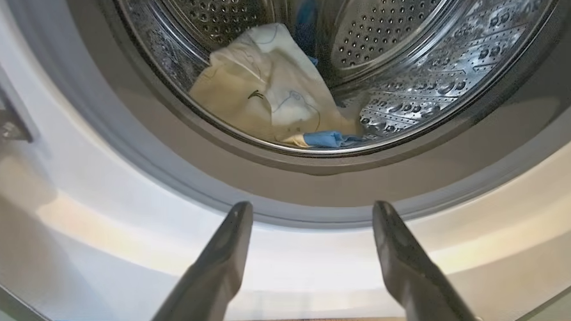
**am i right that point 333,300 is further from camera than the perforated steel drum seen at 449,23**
no

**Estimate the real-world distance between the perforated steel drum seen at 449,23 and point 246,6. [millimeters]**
320 millimeters

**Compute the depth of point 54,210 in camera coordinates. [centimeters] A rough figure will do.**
24 centimeters

